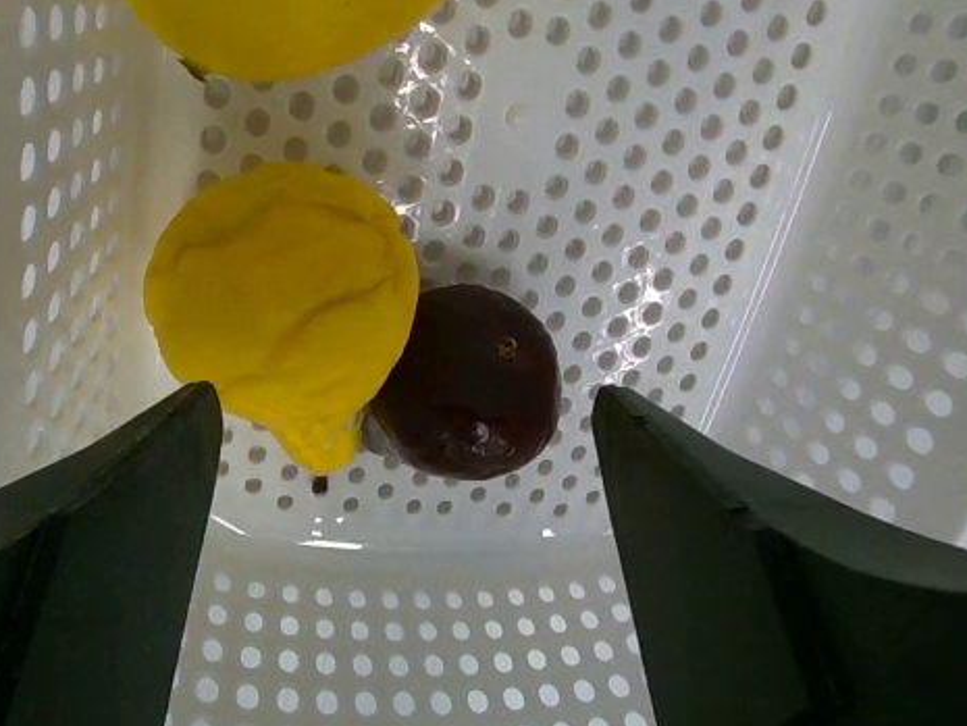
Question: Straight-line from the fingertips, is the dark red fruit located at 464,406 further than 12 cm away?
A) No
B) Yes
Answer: A) No

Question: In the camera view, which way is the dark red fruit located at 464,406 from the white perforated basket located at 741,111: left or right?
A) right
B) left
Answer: B) left

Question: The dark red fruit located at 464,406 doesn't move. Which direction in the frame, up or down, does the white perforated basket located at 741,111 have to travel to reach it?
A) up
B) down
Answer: B) down

